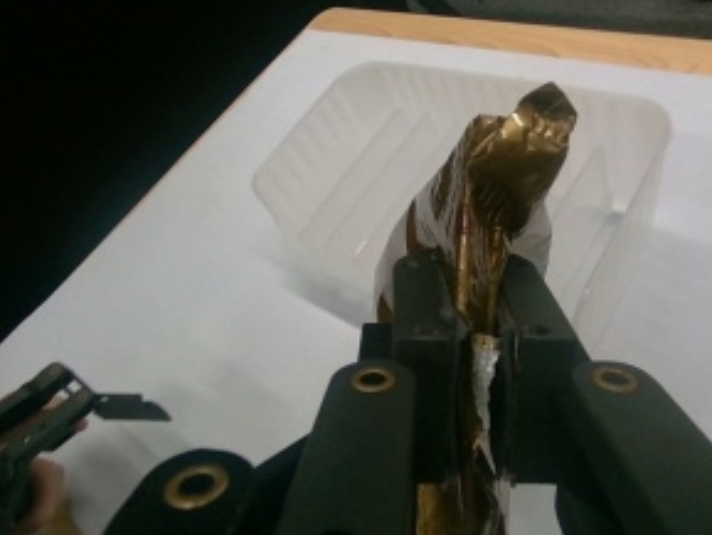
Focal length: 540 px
Input: Please determine how far apart the tub @ (348, 163) and the surface at (432, 297) are.
(A) 22.0cm
(B) 33.0cm
Output: (B)
Input: What depth would a depth sensor at the camera report for the packet @ (501, 191)?
(A) 8.9cm
(B) 4.4cm
(C) 17.8cm
(D) 35.7cm
Output: (A)
Input: What distance is there between the surface at (220, 269) and the packet @ (501, 191)?
(A) 40.6cm
(B) 13.5cm
(C) 23.4cm
(D) 70.3cm
Output: (A)
Input: How far is the surface at (188, 430) from the surface at (649, 228)?
(A) 61.2cm
(B) 33.5cm
Output: (B)
Input: camera-to-tub @ (348, 163) minus camera-to-surface at (432, 297)?
(A) 126.2cm
(B) 31.9cm
(C) 63.4cm
Output: (B)
